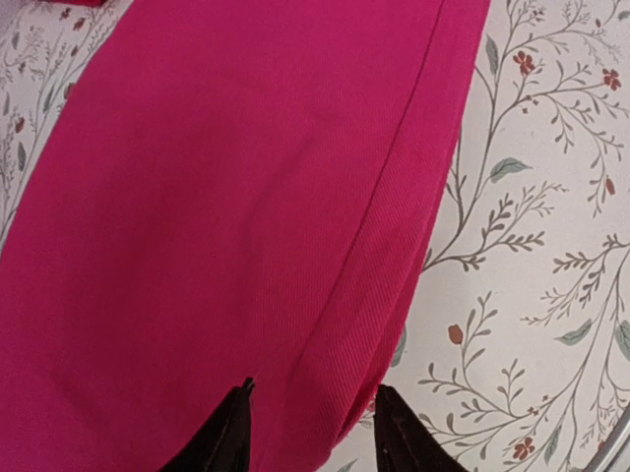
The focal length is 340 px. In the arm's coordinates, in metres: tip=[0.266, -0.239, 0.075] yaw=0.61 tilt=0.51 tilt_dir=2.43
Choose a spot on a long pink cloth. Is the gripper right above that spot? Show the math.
Long pink cloth: at (226, 213)
Going straight down, the gripper lands at: (330, 348)
Gap right in the picture ≈ -0.052 m
Gap up in the picture ≈ 0.063 m
Picture right, in the arm's axes = (cos(yaw), sin(yaw)) = (cos(0.61), sin(0.61)) = (0.820, 0.573)
Picture up, in the arm's axes = (-sin(yaw), cos(yaw)) = (-0.573, 0.820)
Move = gap right * picture right + gap up * picture up = -0.052 * (0.820, 0.573) + 0.063 * (-0.573, 0.820) = (-0.079, 0.022) m
Target = tip + move = (0.266, -0.239) + (-0.079, 0.022) = (0.187, -0.217) m
Distance to move = sqrt((-0.079)^2 + 0.022^2) = 0.082 m
Lined up (within 0.02 m)? 0.082 >= 0.02, so no
